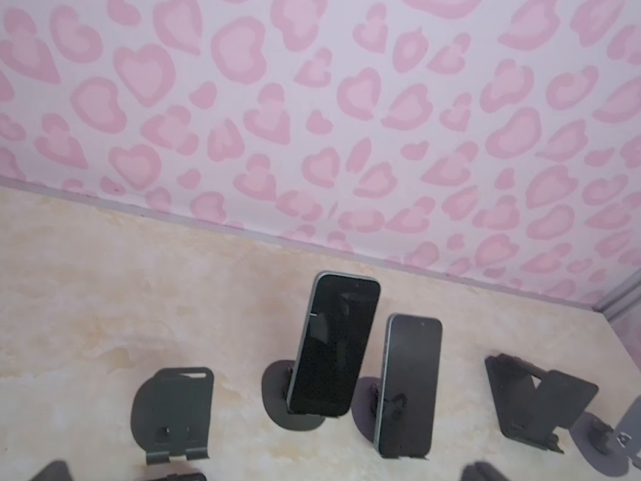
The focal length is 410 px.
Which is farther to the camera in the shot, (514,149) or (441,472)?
(514,149)

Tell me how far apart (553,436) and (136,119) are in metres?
0.68

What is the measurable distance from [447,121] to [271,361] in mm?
380

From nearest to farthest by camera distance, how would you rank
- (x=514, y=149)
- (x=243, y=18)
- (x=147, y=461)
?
1. (x=147, y=461)
2. (x=243, y=18)
3. (x=514, y=149)

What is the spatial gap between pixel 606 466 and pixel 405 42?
1.926 feet

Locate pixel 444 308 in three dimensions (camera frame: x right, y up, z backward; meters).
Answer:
(0.194, -0.104, -0.694)

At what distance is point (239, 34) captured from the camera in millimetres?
475

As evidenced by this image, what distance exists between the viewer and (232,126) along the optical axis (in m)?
0.55

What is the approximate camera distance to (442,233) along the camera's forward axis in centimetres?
71.9

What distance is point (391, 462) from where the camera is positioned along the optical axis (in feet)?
1.57

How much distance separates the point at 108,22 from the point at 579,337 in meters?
0.86

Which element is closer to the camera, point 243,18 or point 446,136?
point 243,18

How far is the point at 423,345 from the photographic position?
481mm

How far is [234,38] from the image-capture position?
0.48 metres

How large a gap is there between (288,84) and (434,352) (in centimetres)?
35.0

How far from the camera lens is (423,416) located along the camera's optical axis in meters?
0.48

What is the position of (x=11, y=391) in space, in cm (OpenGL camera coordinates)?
(-30.8, -14.0, -36.4)

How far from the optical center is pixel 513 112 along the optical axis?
1.933ft

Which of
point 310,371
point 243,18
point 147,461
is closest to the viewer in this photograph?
point 147,461

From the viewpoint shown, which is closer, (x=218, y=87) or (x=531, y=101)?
(x=218, y=87)

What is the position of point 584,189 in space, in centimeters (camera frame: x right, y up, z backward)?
(39.8, 7.2, -69.2)

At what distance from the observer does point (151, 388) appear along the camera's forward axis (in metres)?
0.35

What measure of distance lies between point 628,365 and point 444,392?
0.40 metres
